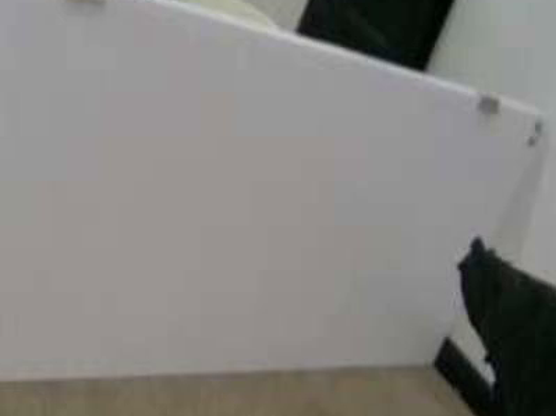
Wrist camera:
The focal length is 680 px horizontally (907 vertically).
the point at x=114, y=91 range from camera	0.73 m
the point at x=244, y=341 z-depth	1.00 m
the point at x=466, y=34 z-depth	1.38 m
which nearer the point at x=107, y=31 or the point at x=496, y=112	the point at x=107, y=31
the point at x=91, y=412-to-point at x=442, y=118 depth gap	0.26 m
